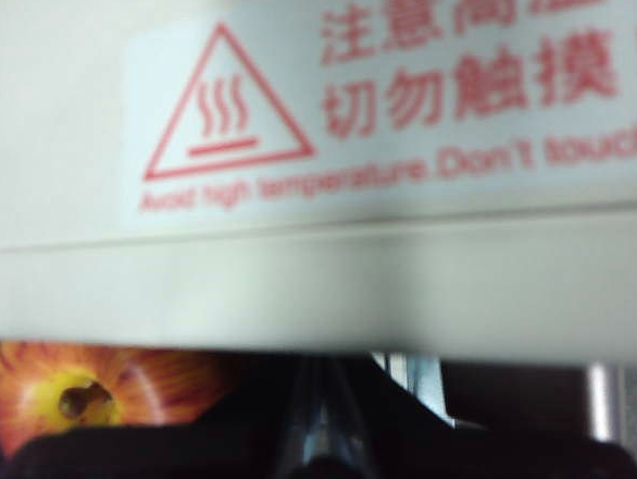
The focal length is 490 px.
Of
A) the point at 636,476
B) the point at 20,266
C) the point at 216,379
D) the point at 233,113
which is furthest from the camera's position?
the point at 216,379

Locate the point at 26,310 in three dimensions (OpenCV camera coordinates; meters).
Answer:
(-0.058, 0.014, 0.098)

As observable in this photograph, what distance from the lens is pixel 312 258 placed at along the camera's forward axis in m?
0.07

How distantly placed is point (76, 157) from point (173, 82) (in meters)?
0.03

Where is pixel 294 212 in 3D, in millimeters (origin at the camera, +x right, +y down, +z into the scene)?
(-4, -4, 72)

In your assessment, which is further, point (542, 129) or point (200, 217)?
point (200, 217)

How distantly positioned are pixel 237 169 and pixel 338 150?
0.02m

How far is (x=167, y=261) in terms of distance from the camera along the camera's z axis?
82 mm

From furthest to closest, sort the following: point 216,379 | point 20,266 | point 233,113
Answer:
point 216,379 > point 20,266 > point 233,113

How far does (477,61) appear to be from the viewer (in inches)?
2.40

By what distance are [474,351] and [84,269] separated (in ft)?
0.23

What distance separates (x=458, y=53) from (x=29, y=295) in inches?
3.51

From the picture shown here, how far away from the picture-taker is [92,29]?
0.09 meters

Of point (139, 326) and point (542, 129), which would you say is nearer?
point (542, 129)

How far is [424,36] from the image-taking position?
6.4cm

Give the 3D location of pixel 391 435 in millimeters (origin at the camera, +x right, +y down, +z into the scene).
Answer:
(10, 26, 65)

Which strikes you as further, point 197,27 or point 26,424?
point 26,424

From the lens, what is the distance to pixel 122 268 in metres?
0.09

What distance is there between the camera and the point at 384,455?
6.7 centimetres

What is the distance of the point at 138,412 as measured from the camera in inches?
4.64

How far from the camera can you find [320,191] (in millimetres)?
70

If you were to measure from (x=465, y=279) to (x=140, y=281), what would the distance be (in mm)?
54
